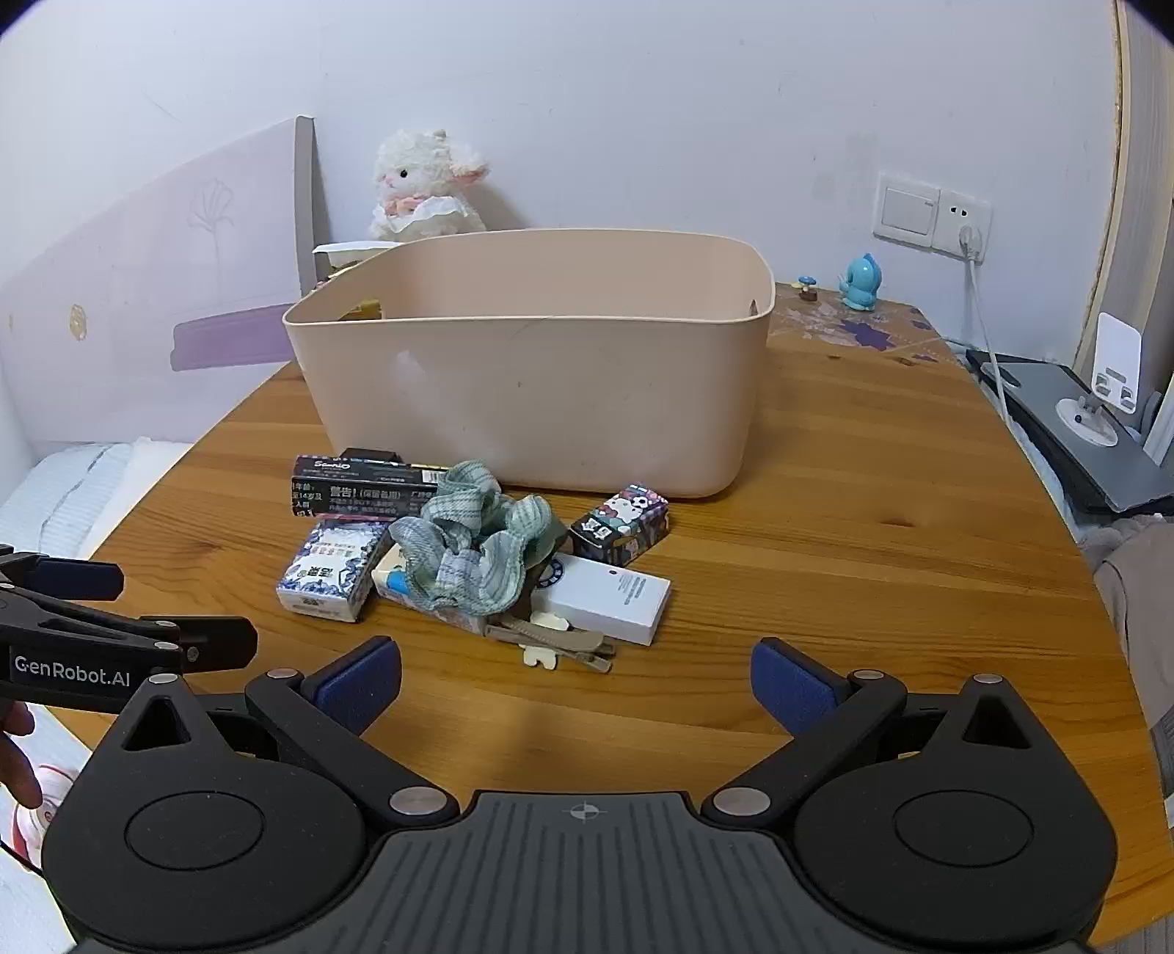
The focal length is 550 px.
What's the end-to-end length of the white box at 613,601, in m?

My estimate is 0.060 m.

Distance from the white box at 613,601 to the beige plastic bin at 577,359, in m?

0.115 m

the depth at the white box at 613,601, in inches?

Estimated at 9.8 in.

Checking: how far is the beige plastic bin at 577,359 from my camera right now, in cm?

About 25.5 cm.

